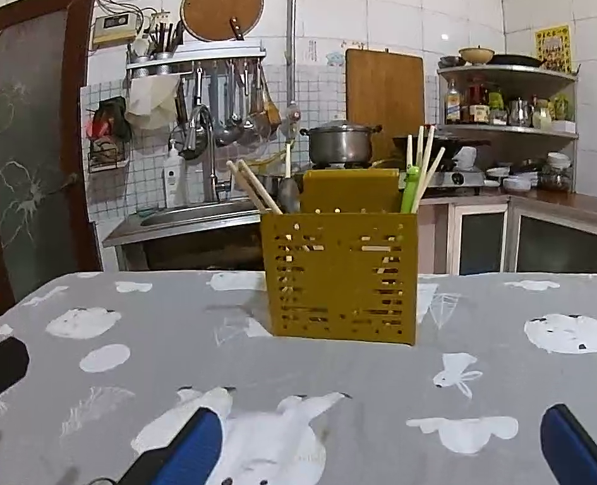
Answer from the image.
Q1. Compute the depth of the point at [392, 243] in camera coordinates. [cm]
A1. 34.9 centimeters

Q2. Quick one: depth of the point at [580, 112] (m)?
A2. 1.551 meters

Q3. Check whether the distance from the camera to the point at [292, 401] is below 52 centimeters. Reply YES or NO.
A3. YES

